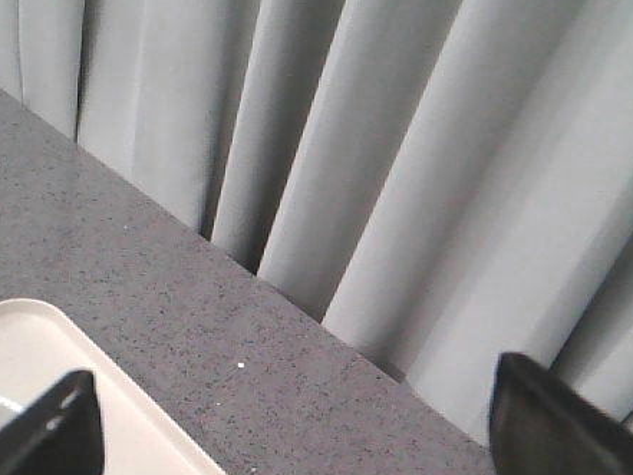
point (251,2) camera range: 63.4 cm
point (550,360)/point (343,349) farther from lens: point (343,349)
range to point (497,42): 49.9 cm
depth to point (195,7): 62.2 cm
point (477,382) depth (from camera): 59.2 cm
